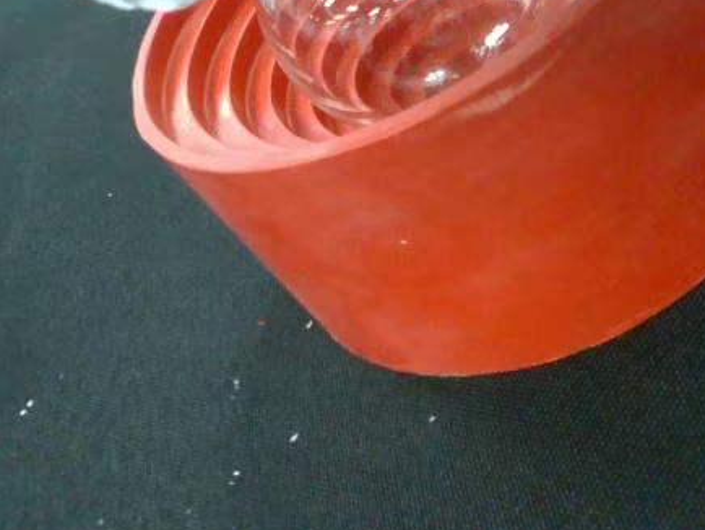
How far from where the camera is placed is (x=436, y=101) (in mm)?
113

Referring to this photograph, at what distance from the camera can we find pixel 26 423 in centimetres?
20.3

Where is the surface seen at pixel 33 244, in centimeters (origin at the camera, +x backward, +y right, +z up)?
(-24.9, -8.1, 0.5)

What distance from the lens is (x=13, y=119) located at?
0.30 m

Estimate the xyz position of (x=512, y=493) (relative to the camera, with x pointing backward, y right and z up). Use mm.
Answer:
(-138, 22, -31)

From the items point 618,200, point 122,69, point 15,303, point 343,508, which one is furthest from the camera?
point 122,69

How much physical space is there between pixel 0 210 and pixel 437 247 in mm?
178

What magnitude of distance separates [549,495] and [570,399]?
0.048ft

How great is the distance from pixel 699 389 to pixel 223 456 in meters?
0.08

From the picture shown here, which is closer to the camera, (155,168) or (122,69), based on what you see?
(155,168)

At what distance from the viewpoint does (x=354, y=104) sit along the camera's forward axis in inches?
6.06

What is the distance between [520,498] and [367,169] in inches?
2.02

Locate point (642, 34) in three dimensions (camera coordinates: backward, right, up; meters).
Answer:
(-0.116, 0.033, 0.027)

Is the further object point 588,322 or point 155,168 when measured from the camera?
point 155,168

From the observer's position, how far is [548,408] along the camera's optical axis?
0.14m

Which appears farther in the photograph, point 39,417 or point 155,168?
point 155,168

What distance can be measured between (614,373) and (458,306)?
2.4cm

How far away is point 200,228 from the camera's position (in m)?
0.21

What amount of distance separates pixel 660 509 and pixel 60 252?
0.527ft

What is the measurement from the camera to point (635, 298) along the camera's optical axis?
13.8 cm

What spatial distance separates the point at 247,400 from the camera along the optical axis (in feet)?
0.57

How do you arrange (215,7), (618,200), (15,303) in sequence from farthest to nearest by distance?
1. (15,303)
2. (215,7)
3. (618,200)

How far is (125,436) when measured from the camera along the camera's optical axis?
18.5 centimetres
